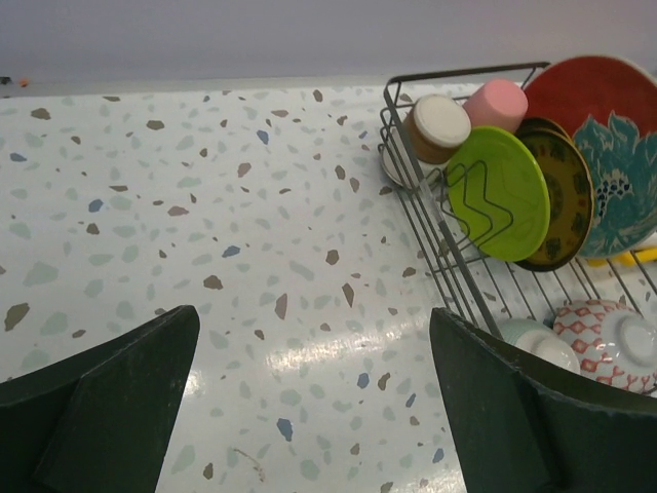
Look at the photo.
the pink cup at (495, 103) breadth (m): 0.06
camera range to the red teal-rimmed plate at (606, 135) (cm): 41
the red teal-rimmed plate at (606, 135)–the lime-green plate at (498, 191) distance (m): 0.12
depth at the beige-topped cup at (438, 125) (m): 0.41
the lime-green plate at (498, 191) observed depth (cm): 43
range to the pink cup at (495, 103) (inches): 17
